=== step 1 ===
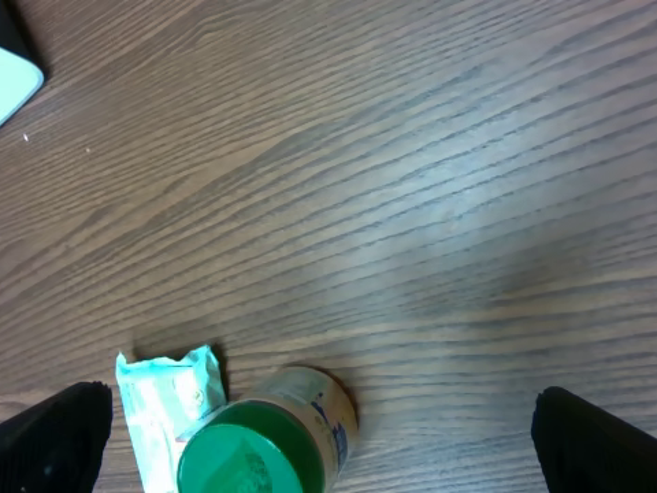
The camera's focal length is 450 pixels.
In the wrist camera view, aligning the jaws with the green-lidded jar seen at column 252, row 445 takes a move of 0.031 m left and 0.087 m down.
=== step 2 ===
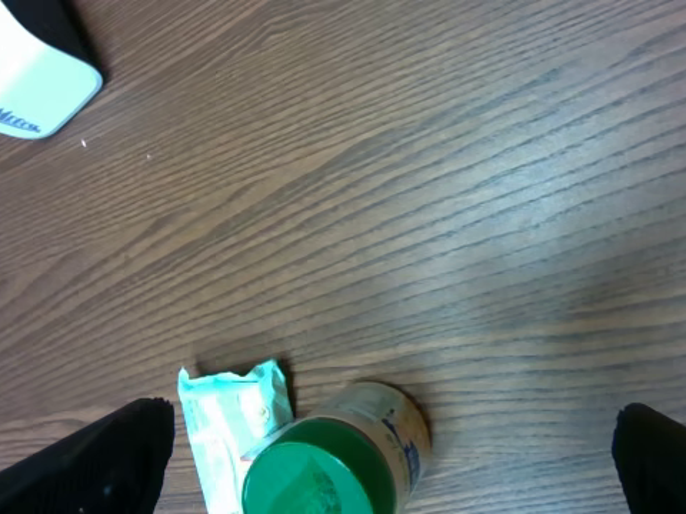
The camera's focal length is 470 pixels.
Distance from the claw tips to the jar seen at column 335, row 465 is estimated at 0.109 m.
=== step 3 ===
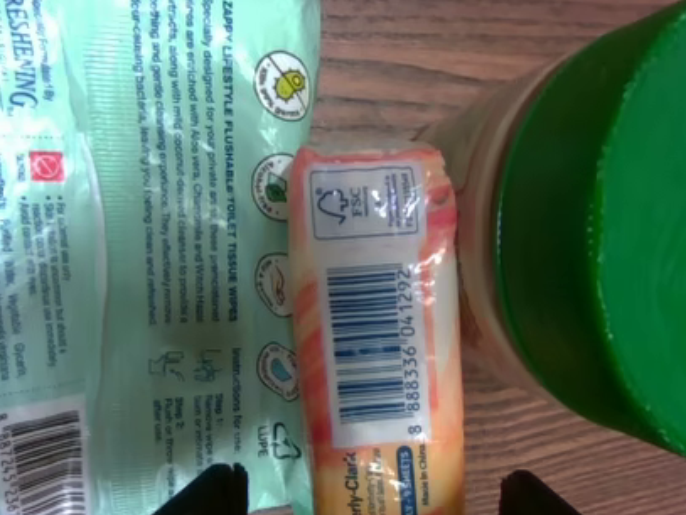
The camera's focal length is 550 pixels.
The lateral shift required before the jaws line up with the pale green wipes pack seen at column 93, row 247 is 0.052 m left.
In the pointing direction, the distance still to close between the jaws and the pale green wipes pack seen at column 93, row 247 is 0.023 m.
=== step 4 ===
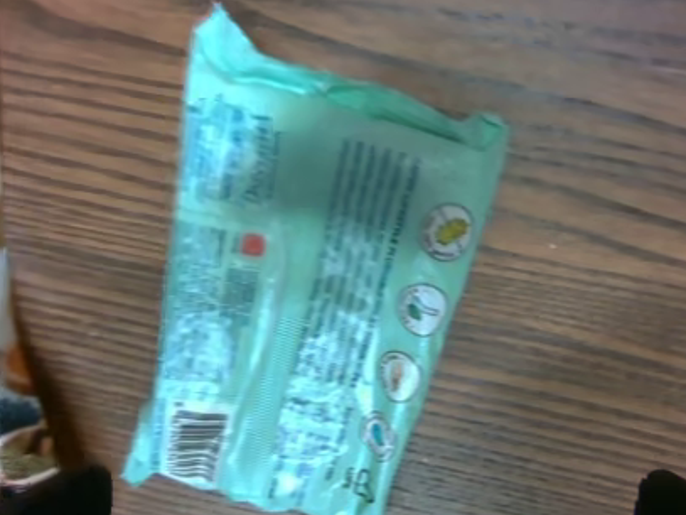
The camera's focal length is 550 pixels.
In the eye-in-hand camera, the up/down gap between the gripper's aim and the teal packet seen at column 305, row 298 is 0.011 m up.
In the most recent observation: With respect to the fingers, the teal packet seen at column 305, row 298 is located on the left.
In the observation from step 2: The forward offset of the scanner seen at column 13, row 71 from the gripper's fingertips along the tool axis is 0.237 m.
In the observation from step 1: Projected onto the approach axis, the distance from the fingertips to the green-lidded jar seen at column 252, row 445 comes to 0.066 m.
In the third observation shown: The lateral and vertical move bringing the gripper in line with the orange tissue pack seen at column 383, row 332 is 0.001 m right and 0.030 m up.
